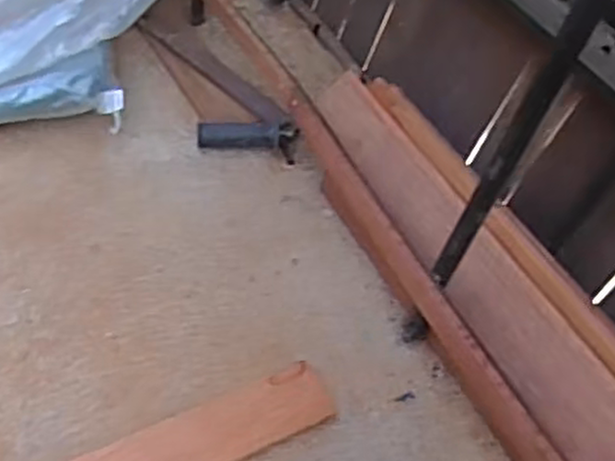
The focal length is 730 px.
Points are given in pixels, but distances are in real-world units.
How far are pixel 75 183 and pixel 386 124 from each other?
0.394m

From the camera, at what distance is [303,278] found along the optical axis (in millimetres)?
865

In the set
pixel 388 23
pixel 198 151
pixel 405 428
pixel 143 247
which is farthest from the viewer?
pixel 388 23

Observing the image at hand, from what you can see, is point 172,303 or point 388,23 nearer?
point 172,303

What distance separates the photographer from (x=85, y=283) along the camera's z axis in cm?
80.6

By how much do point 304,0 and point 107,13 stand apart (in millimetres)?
391

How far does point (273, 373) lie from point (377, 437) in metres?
0.122

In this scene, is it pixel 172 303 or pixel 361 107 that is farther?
pixel 361 107

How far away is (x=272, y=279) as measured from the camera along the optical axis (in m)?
0.854

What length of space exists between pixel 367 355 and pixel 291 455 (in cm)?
14.6

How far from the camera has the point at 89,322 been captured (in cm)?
78.0

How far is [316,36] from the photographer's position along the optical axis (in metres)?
1.172

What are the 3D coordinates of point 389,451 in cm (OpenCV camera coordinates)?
(8.0, 21.9, 75.1)

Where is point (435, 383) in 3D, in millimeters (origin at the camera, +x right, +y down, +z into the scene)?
(134, 163, 808)

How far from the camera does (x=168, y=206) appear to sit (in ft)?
2.945

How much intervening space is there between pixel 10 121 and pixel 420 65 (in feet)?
1.850

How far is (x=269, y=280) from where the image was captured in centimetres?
85.2

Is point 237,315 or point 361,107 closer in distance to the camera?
point 237,315

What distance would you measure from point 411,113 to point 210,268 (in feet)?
1.044

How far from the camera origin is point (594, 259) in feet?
2.785

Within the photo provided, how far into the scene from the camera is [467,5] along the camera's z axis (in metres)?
0.945

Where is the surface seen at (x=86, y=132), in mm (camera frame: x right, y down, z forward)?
(-292, -128, 937)

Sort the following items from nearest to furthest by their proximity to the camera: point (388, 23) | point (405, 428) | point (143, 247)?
1. point (405, 428)
2. point (143, 247)
3. point (388, 23)
